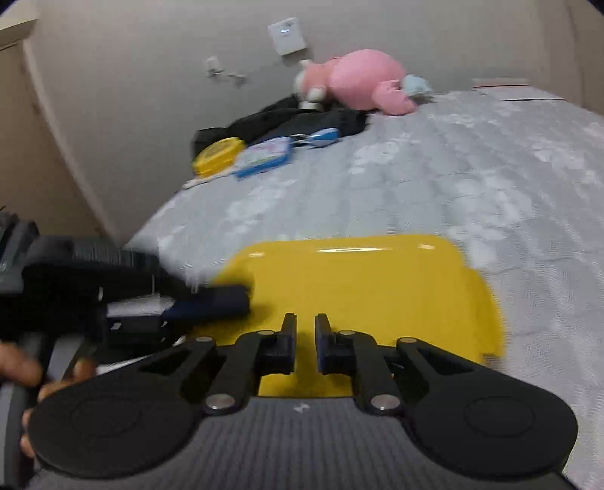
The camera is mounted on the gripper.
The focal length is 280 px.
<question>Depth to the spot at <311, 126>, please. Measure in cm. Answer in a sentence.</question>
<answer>The spot at <311, 126> has a depth from the camera of 69 centimetres.</answer>
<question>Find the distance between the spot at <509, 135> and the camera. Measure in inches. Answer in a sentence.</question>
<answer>Relative to the camera, the spot at <509, 135> sits at a depth of 17 inches.</answer>
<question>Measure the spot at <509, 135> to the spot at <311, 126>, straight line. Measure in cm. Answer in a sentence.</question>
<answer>As the crow flies, the spot at <509, 135> to the spot at <311, 126> is 49 centimetres.</answer>
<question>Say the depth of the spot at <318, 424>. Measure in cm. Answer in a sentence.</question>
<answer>Along the camera's viewing axis, the spot at <318, 424> is 5 centimetres out.</answer>
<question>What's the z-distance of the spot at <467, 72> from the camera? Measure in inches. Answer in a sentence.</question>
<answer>The spot at <467, 72> lies at roughly 33 inches from the camera.</answer>
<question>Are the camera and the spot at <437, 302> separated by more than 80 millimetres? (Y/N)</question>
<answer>Y</answer>
